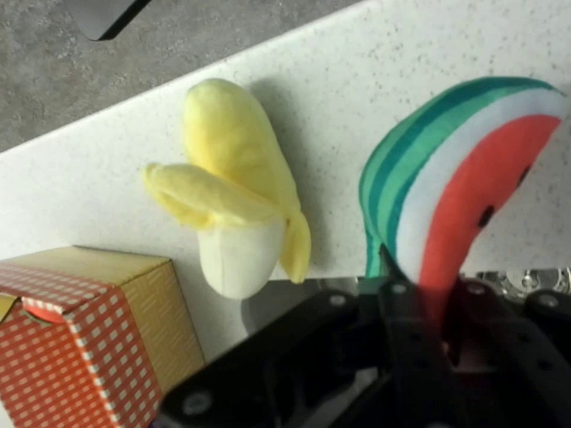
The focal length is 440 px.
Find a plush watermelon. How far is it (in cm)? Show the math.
Position in the image: (449, 162)
Opposite edges: (392, 259), (502, 77)
Size in pixels = sqrt((502 - 392)**2 + (259 - 77)**2) = 213 px
Physical size ~ 6.3 cm
Depth = focal length * physical size / size in pixels = 440 * 6.3 / 213 = 13.0 cm
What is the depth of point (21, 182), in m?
0.420
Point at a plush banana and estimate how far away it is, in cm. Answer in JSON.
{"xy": [228, 194], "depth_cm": 21.3}
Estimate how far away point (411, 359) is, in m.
0.090
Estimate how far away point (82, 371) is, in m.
0.446
